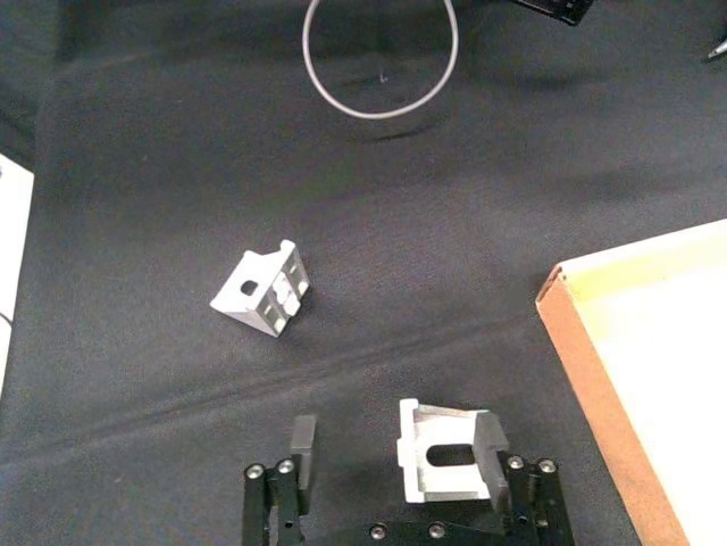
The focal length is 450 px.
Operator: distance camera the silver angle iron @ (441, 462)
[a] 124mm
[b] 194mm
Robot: [b] 194mm
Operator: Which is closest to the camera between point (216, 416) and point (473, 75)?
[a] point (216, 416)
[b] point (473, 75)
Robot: [a] point (216, 416)
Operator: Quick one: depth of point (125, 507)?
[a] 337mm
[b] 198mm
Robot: [b] 198mm
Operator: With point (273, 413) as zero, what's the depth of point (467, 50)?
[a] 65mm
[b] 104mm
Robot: [b] 104mm
